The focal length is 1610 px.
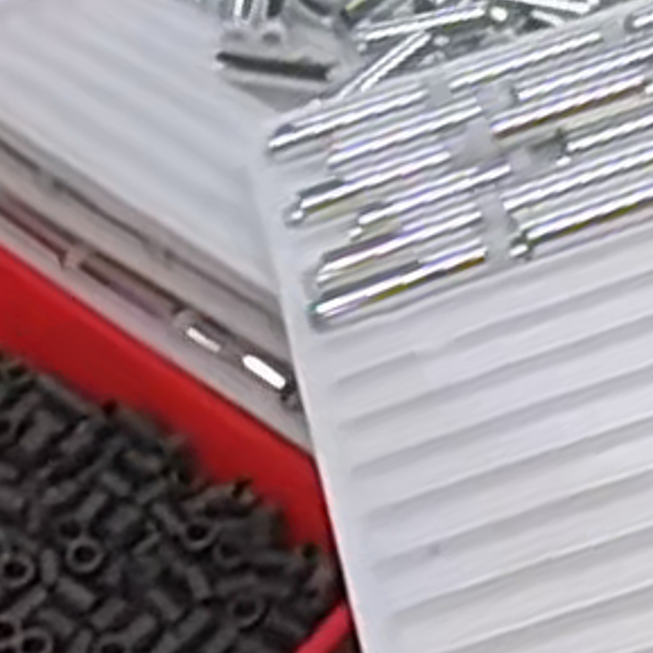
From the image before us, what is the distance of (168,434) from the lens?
1.958 feet

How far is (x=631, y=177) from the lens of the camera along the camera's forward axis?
501mm

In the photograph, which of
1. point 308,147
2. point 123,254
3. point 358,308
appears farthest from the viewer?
point 123,254

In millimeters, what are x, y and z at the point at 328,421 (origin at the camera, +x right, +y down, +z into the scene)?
(1, 27, 474)

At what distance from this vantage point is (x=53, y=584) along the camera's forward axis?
0.569 m

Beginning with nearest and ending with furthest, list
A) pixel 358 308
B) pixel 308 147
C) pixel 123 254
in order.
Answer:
pixel 358 308
pixel 308 147
pixel 123 254

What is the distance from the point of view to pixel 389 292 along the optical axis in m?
0.499

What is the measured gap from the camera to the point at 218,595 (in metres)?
0.567

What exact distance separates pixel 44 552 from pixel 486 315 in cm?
18.9

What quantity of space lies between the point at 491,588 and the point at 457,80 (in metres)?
0.200

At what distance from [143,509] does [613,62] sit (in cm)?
22.9

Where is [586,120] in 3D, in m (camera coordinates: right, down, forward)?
(0.085, -0.068, 0.522)

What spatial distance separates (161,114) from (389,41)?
0.090 m

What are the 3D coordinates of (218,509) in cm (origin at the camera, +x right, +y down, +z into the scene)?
(-3.8, 6.4, 58.3)

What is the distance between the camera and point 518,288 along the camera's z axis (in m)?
0.489

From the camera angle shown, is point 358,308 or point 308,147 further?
point 308,147

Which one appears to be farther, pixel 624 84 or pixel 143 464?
pixel 143 464

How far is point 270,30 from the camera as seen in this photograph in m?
0.642

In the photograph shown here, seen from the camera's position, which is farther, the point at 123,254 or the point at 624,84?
the point at 123,254

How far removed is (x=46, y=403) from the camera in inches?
24.18

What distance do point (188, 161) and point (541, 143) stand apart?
5.44 inches

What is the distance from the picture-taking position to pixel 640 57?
53.9 cm

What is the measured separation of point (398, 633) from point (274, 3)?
0.323 meters
